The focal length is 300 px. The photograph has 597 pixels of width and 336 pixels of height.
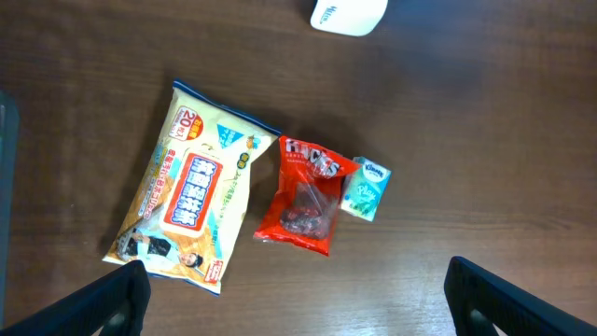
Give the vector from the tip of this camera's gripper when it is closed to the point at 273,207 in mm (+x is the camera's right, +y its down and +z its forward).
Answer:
(-30, 13, 272)

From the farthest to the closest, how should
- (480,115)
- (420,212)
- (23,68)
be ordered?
(480,115)
(420,212)
(23,68)

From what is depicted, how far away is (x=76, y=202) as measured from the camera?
346 mm

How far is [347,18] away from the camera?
0.391m

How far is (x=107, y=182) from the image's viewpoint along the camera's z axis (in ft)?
1.164

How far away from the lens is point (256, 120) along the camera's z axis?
37.7 centimetres

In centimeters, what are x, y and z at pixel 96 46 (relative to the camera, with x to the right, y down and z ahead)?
(-24.1, -14.5, 35.5)

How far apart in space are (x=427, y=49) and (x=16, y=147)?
0.555 m

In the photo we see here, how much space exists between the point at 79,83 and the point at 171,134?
128mm

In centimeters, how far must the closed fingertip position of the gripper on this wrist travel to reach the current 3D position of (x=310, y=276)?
33.7

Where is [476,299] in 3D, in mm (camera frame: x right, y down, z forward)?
(47, 34, 79)

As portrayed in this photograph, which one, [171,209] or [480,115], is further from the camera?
[480,115]

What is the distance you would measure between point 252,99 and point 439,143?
11.53 inches

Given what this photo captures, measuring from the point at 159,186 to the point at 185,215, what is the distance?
0.140 feet

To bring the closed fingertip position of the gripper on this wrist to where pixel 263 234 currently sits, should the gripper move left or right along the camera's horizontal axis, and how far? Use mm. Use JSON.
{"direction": "left", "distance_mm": 41}

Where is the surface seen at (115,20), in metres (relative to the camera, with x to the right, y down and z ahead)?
(-0.222, -0.179, 0.360)

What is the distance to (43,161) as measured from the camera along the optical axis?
1.113 ft

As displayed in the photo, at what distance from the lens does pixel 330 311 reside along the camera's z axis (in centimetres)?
41.8

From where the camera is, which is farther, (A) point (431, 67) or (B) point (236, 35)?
(A) point (431, 67)

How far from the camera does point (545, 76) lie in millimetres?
527

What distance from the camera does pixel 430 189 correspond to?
1.516ft

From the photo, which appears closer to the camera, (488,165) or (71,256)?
(71,256)

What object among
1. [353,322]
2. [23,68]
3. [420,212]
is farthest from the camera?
[420,212]

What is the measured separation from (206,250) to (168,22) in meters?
0.284

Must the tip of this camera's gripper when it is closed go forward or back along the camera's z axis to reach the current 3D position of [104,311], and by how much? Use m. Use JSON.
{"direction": "back", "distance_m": 0.021}

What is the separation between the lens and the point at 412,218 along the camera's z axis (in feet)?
1.486

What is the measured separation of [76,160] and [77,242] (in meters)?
0.095
